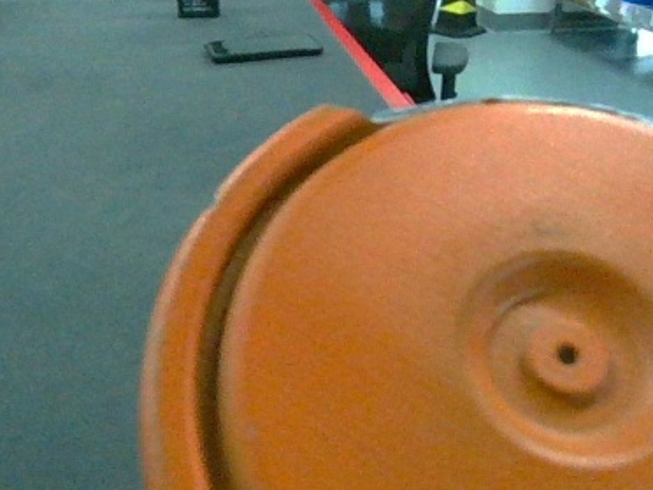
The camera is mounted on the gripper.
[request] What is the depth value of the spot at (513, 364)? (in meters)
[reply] 0.069 m
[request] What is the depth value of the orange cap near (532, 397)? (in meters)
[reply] 0.068 m
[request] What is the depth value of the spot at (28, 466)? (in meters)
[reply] 0.372 m
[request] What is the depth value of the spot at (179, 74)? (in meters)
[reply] 0.976 m
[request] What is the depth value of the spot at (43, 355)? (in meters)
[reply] 0.449 m
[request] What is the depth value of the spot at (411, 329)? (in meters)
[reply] 0.071 m
